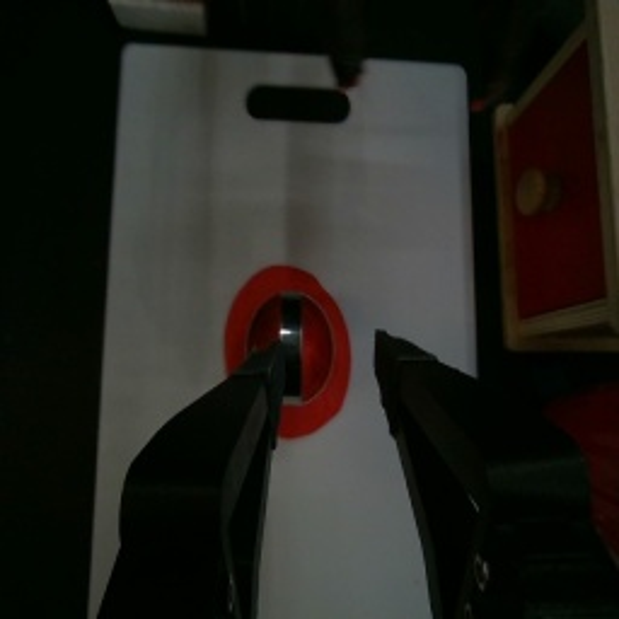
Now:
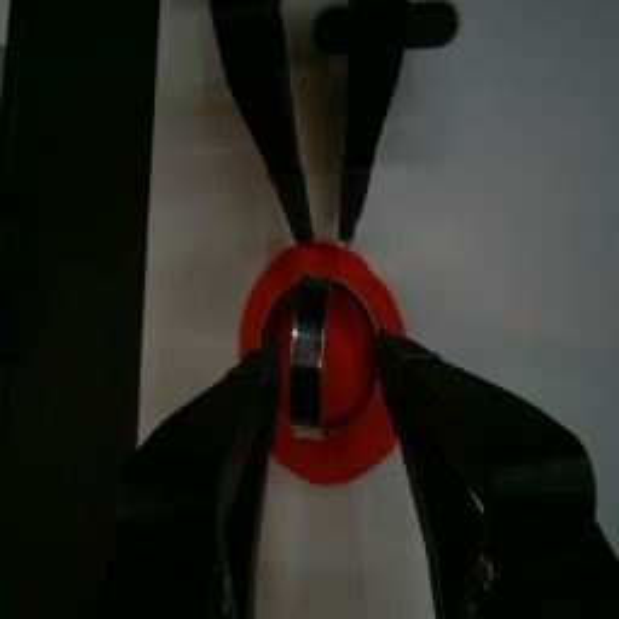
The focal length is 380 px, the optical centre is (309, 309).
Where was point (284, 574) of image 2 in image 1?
hidden
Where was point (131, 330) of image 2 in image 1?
[95, 329]
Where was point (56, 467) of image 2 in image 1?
[22, 446]
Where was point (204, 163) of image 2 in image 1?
[159, 198]
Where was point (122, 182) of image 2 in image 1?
[88, 208]
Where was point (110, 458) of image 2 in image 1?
[73, 435]
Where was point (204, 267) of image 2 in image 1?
[158, 280]
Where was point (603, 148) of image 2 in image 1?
[444, 210]
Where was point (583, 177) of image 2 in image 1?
[433, 229]
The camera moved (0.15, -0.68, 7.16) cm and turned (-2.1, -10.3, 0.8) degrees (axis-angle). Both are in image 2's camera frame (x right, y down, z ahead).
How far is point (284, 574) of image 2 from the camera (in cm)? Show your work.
Match in image 1: hidden, so can't triangulate
Estimated depth ≈ 19.9 cm
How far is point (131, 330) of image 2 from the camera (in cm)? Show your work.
Match in image 1: (95, 329)
Lens distortion: small
With the camera's turn undone = (95, 329) rotated by (2.1, 10.3, -0.8) degrees = (178, 316)
Parallax in x = 178 − 131 = 47 px
Pixels from centre = 178 − 309 = -131 px
Depth = (focal length × move right − pixels from centre × move ahead) ÷ parallax = (380 × 0.15 − (-131) × 7.16) ÷ 47 = (57 − (-937.96)) ÷ 47 = 994.96 ÷ 47 = 21.2 cm
